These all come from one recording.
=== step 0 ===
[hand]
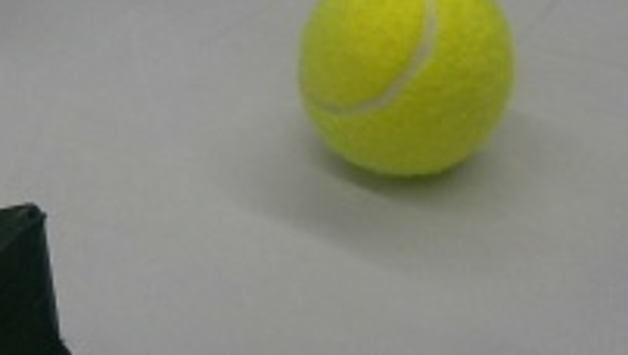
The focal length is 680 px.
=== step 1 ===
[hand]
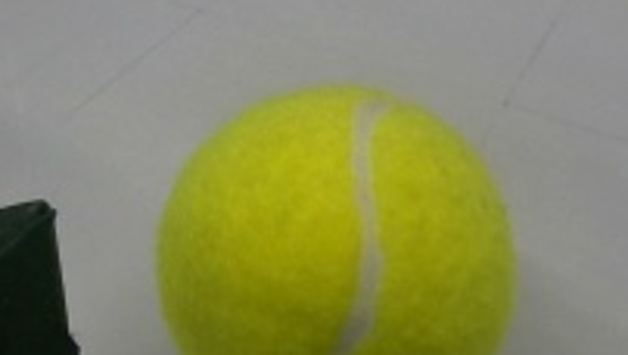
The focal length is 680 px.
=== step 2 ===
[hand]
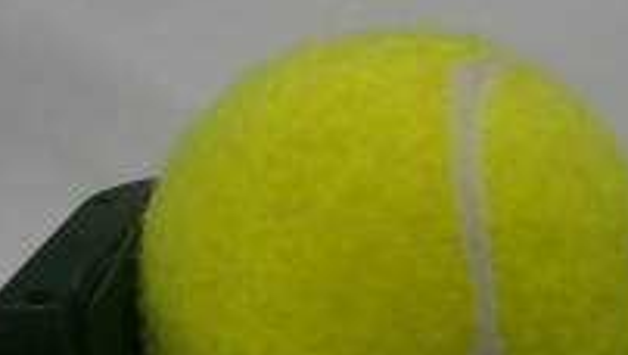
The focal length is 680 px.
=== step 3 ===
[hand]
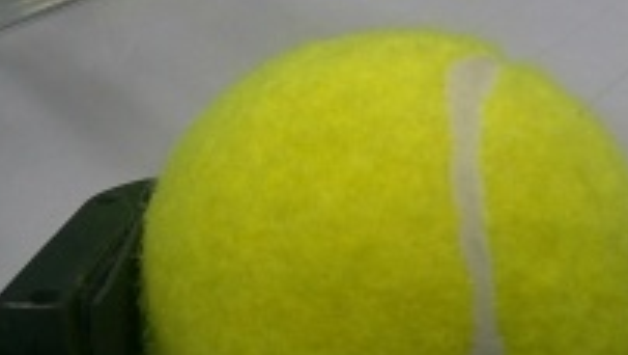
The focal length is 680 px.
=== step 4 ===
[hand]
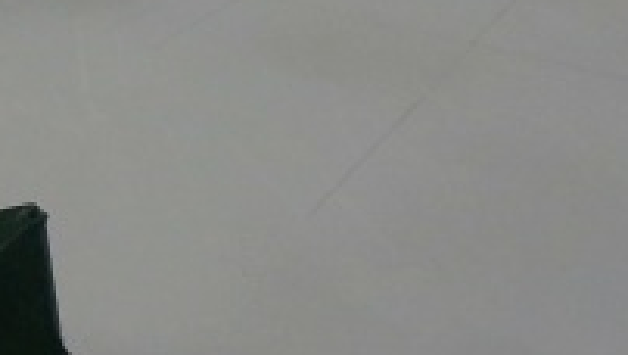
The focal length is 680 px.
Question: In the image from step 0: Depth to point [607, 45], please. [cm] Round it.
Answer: 29cm

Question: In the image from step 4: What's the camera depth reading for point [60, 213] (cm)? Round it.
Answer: 21cm

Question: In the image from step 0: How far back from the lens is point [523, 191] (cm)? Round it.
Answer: 22cm

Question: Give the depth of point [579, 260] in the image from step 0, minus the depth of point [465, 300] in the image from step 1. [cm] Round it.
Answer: 9cm

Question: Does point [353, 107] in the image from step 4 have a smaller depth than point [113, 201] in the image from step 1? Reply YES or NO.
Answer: NO

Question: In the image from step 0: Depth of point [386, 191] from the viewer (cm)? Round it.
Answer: 22cm

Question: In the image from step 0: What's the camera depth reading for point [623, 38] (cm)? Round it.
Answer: 30cm

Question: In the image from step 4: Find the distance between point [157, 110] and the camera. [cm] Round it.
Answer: 26cm

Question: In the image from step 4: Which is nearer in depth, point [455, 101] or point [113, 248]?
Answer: Point [113, 248]

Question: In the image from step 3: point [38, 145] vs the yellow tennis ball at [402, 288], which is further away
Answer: Point [38, 145]

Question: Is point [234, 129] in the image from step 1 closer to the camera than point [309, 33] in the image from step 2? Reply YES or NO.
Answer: YES

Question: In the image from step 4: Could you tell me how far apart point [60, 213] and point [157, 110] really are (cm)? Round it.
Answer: 6cm

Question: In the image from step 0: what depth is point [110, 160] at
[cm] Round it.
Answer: 24cm

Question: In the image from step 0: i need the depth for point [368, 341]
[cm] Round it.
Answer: 17cm

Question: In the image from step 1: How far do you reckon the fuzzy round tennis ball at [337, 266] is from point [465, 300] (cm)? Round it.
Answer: 2cm

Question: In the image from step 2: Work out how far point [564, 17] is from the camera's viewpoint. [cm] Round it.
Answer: 23cm

